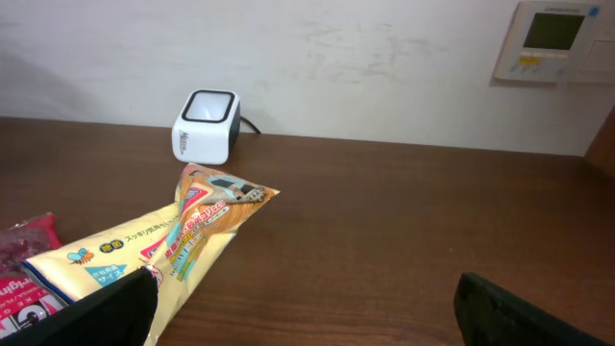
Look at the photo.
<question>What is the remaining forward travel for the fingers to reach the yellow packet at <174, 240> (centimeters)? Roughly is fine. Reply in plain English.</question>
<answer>In the gripper's forward direction, the gap from the tips to the yellow packet at <174, 240> measures 16 centimeters.</answer>
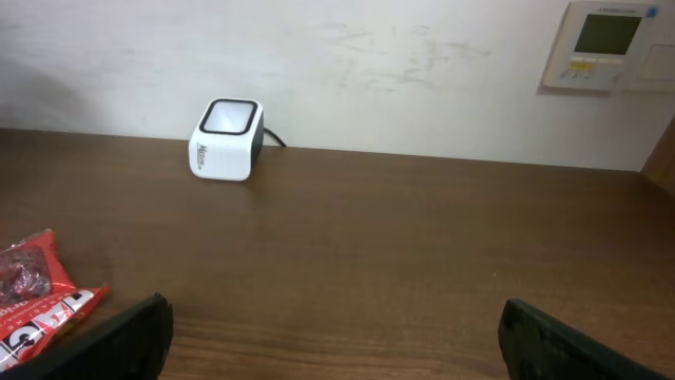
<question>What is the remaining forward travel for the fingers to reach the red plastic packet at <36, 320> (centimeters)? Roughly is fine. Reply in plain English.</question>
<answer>In the gripper's forward direction, the gap from the tips to the red plastic packet at <36, 320> measures 11 centimeters.</answer>
